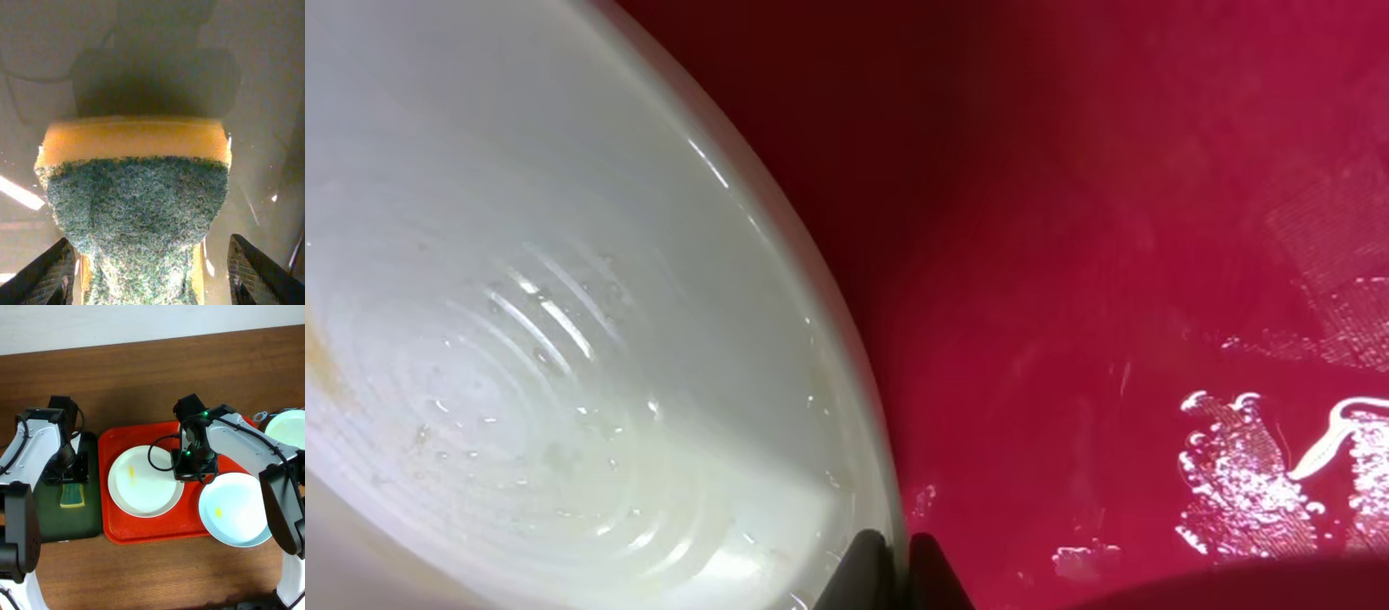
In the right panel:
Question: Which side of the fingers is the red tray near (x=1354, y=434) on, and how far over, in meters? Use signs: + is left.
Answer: -0.061

